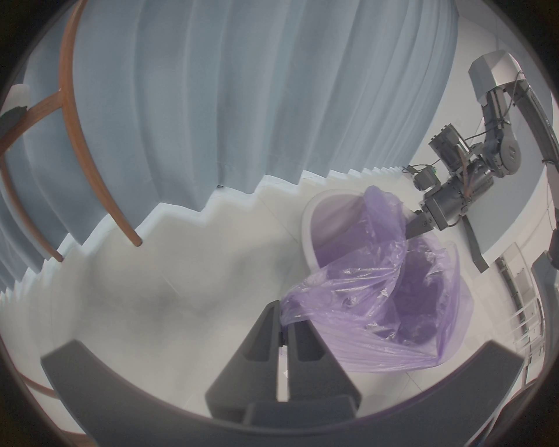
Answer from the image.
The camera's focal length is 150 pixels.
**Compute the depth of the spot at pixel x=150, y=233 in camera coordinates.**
Close to 34.7 centimeters.

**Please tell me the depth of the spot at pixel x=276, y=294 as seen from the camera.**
It's roughly 32.8 centimeters from the lens.

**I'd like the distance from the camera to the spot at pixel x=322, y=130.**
It's roughly 55.9 centimeters from the lens.

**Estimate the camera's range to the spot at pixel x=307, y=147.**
48.6 centimeters, roughly.

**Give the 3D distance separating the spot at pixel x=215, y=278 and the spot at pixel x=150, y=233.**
The distance is about 24.1 centimeters.

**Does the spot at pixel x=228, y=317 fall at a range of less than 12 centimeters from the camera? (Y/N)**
N

